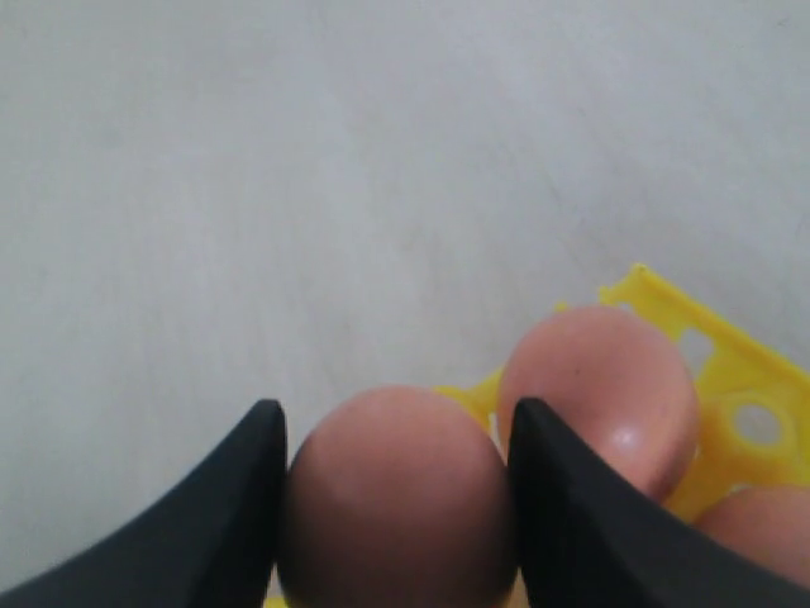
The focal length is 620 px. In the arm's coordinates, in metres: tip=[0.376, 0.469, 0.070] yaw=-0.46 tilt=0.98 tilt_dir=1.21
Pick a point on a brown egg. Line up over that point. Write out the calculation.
Brown egg: pixel (395, 500)
Going straight down, the gripper lands at: (399, 443)
Gap right in the picture ≈ 0.002 m
Gap up in the picture ≈ -0.018 m
Picture right, in the arm's axes = (cos(yaw), sin(yaw)) = (cos(-0.46), sin(-0.46)) = (0.896, -0.444)
Picture up, in the arm's axes = (-sin(yaw), cos(yaw)) = (0.444, 0.896)
Move = gap right × picture right + gap up × picture up = 0.002 × (0.896, -0.444) + (-0.018) × (0.444, 0.896) = (-0.006, -0.017) m
Target = tip + move = (0.376, 0.469) + (-0.006, -0.017) = (0.370, 0.452) m
Length of the move = √((-0.006)² + (-0.017)²) = 0.018 m
Lined up already (within 0.02 m)? 0.018 < 0.02, so yes
